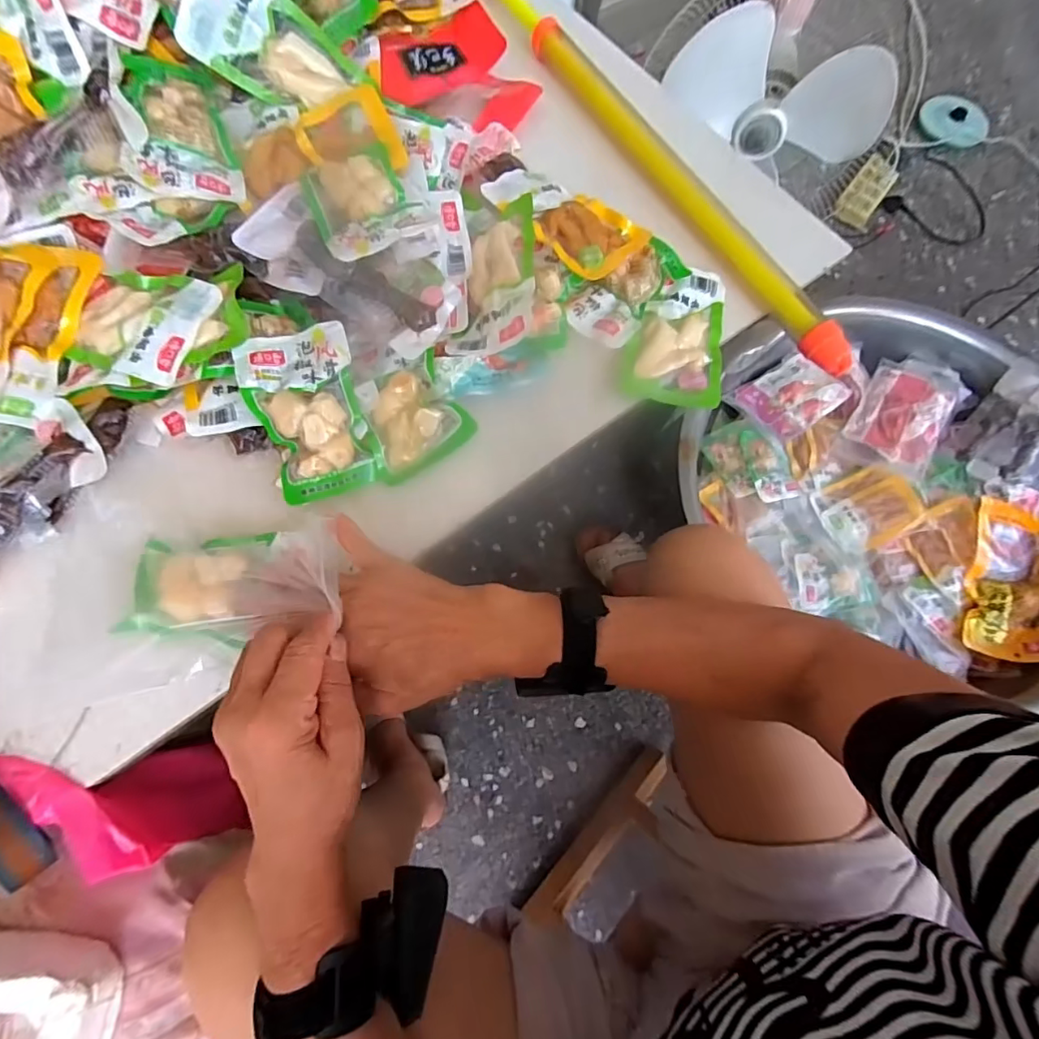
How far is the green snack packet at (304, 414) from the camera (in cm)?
37.8
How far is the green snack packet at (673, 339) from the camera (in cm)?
43.7
